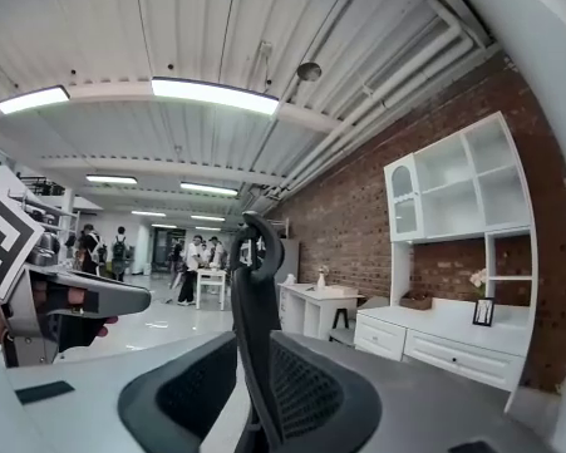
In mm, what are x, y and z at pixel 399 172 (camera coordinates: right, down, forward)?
(948, -435, 1446)

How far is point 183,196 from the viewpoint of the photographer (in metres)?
4.067

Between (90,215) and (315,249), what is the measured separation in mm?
5247

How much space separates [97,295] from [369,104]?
2152 mm

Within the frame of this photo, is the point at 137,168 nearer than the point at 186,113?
No

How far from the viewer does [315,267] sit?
297.7 centimetres

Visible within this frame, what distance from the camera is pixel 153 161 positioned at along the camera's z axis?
9.933 feet

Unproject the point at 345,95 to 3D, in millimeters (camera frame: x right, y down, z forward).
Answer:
(756, -1484, 1965)

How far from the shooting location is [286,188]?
3.715 m

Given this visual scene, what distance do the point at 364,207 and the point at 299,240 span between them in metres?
1.606

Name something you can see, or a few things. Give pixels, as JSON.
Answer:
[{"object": "chair", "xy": [257, 285]}]

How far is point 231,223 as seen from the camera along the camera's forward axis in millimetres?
4641

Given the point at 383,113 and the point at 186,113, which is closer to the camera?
the point at 383,113

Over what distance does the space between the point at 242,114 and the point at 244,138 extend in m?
0.523

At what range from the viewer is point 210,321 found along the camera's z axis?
2688mm

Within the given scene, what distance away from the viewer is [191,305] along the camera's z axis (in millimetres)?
3401

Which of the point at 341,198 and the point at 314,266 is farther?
the point at 314,266

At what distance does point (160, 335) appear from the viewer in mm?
1909
